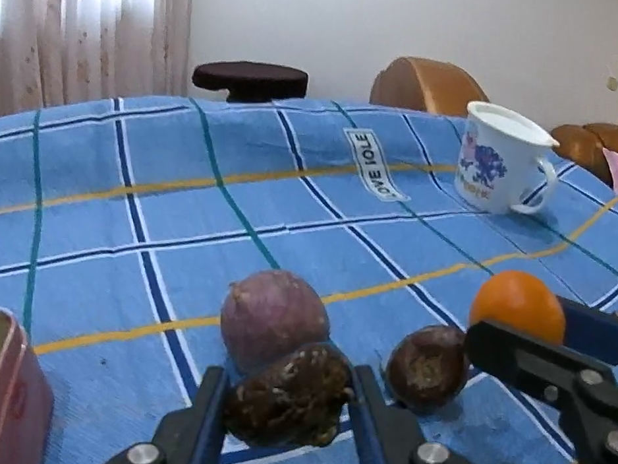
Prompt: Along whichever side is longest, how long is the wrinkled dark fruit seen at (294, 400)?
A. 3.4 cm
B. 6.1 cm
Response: A

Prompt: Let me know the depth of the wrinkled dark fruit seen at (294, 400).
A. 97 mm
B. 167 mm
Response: A

